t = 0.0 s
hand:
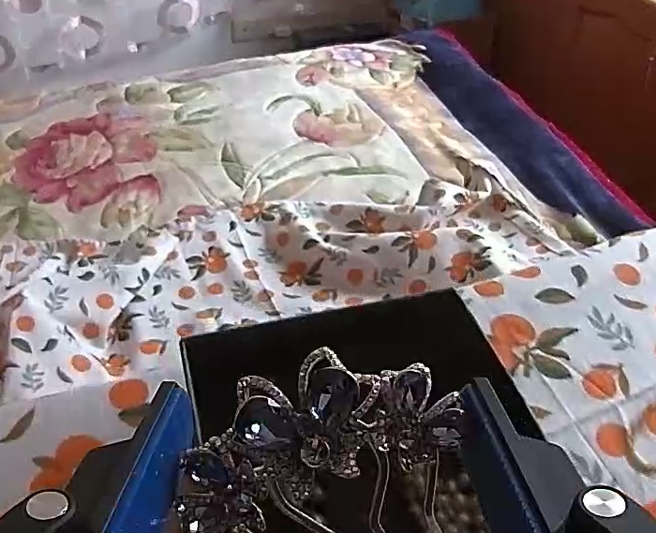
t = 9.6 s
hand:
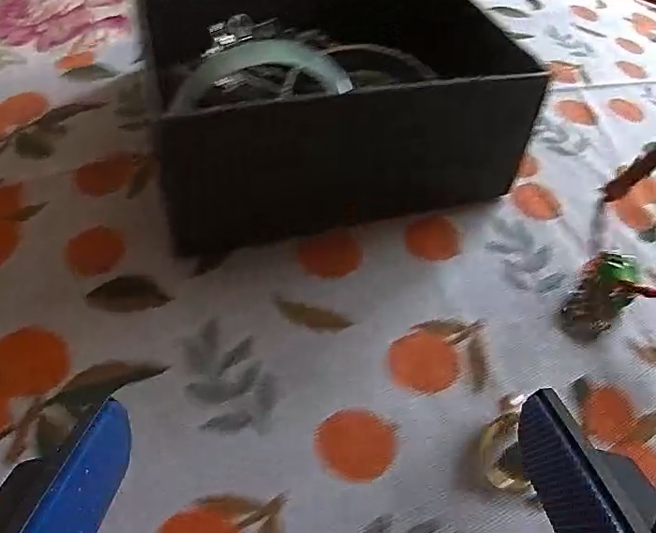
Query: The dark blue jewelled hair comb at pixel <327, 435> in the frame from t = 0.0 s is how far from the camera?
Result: About 11.3 cm.
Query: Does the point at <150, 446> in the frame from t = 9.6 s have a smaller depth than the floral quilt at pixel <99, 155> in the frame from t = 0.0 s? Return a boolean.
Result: True
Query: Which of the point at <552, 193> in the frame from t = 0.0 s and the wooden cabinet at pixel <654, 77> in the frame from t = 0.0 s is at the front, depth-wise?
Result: The point at <552, 193> in the frame from t = 0.0 s.
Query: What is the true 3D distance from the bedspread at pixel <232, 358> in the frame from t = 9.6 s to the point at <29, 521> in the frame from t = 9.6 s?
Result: About 9.4 cm.
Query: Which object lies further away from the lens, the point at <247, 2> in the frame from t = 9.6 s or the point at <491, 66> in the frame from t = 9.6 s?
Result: The point at <247, 2> in the frame from t = 9.6 s.
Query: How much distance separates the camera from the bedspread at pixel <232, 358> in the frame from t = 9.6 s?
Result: About 16.3 cm.
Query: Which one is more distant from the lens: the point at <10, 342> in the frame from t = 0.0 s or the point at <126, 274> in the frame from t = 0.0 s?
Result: The point at <126, 274> in the frame from t = 0.0 s.
